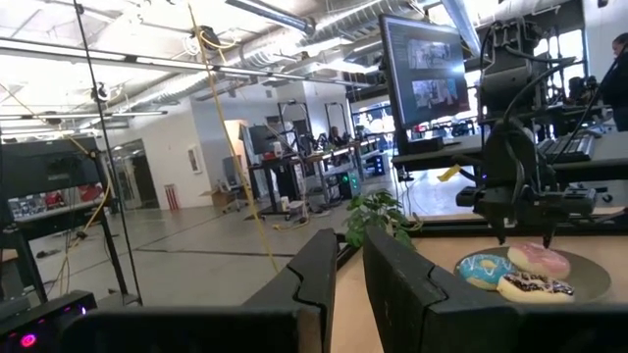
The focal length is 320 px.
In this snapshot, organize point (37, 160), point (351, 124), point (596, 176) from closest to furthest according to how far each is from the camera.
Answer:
point (596, 176) → point (37, 160) → point (351, 124)

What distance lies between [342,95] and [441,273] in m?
5.72

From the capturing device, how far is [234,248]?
366.6 cm

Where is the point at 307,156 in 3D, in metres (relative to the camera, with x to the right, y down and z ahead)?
(-0.129, -0.336, 4.620)

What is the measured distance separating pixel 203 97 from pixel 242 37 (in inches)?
59.98

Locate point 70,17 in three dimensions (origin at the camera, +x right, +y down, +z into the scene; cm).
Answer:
(-275.5, -181.8, 351.3)

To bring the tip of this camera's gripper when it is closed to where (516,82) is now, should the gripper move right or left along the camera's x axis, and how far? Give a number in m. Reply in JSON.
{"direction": "right", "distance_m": 0.264}

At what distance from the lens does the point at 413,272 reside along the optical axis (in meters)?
0.07

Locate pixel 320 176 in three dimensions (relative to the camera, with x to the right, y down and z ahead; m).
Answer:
(0.057, -0.039, 4.757)

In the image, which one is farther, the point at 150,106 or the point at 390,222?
the point at 150,106

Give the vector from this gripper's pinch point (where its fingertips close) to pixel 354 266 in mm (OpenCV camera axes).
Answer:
(69, 161, 550)

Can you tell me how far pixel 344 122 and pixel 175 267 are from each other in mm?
3458

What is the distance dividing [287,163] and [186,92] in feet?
8.32

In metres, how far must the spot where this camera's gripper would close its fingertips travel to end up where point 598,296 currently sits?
0.48

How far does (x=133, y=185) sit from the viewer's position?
5.99 m

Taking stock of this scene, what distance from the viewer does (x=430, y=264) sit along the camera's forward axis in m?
0.07

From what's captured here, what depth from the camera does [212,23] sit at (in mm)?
4169

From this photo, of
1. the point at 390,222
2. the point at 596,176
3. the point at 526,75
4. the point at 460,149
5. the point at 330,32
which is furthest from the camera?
the point at 330,32

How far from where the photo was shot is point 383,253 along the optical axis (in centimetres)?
8.2

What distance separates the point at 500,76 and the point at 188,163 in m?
6.12

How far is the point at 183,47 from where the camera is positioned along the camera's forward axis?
4609mm

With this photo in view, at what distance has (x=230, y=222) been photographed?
4.99m

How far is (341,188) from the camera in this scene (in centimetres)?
489.8

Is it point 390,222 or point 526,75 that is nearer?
point 526,75

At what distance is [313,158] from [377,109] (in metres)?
1.56

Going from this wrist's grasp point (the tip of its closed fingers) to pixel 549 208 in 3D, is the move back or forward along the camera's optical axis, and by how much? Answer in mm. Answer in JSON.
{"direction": "forward", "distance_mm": 332}

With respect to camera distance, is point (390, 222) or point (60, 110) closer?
point (390, 222)
